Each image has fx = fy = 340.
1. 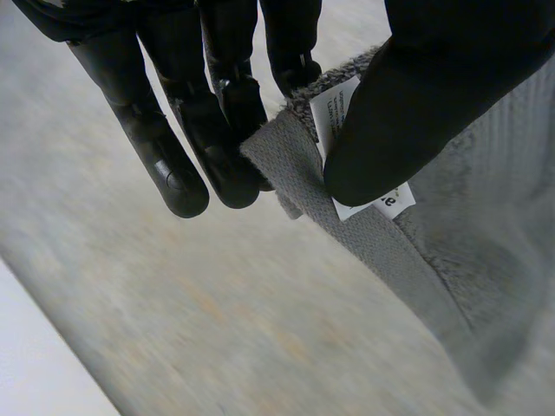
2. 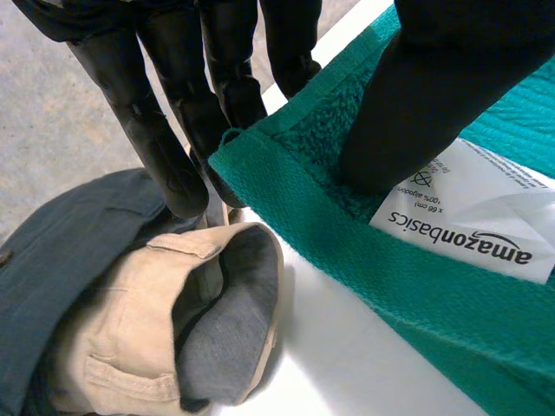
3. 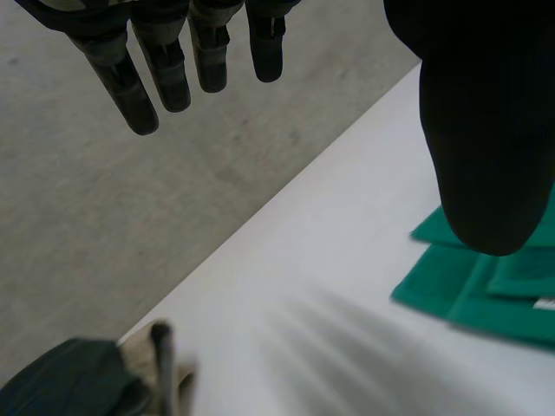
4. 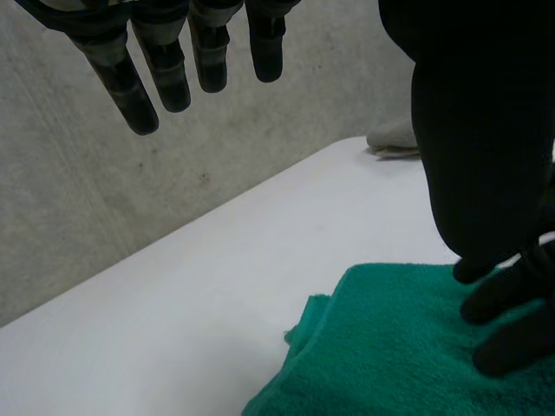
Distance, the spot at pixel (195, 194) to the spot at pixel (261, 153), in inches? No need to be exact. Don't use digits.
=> Eight inches.
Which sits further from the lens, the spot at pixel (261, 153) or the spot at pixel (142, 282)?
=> The spot at pixel (261, 153).
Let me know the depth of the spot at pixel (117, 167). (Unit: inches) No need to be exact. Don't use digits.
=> Twenty-five inches.
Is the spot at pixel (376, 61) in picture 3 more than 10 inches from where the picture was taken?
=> Yep.
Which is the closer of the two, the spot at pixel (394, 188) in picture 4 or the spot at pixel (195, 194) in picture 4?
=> The spot at pixel (394, 188) in picture 4.
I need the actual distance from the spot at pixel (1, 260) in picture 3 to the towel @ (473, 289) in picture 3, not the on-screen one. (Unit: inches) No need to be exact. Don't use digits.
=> Twenty-eight inches.
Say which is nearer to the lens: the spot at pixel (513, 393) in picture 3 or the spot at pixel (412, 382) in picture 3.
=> The spot at pixel (513, 393) in picture 3.
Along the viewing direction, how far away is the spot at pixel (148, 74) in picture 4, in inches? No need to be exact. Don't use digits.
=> Twenty-six inches.
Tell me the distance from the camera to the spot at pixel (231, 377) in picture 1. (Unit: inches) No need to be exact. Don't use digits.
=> Twenty-one inches.
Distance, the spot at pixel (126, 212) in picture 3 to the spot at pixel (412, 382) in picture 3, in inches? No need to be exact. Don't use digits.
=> Twenty-three inches.
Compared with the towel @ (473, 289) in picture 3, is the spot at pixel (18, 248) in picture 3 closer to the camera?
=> Nope.
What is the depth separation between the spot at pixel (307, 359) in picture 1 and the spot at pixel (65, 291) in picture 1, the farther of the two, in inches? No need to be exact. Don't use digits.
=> Five inches.
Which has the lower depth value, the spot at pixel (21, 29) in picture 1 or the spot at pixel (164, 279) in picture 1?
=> The spot at pixel (164, 279) in picture 1.
